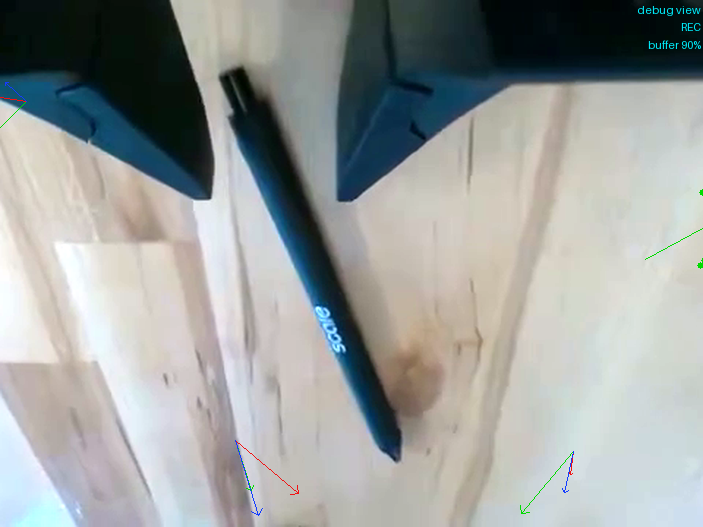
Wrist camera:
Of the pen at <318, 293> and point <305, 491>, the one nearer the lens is the pen at <318, 293>.
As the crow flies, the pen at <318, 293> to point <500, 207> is 2 inches.
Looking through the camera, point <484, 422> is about 7 inches away.
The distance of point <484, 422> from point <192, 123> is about 6 inches.
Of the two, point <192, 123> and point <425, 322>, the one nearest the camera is point <192, 123>.
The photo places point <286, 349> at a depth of 6 inches.
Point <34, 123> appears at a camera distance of 4 inches.
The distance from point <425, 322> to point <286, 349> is 2 inches.
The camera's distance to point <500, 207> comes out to 5 inches.
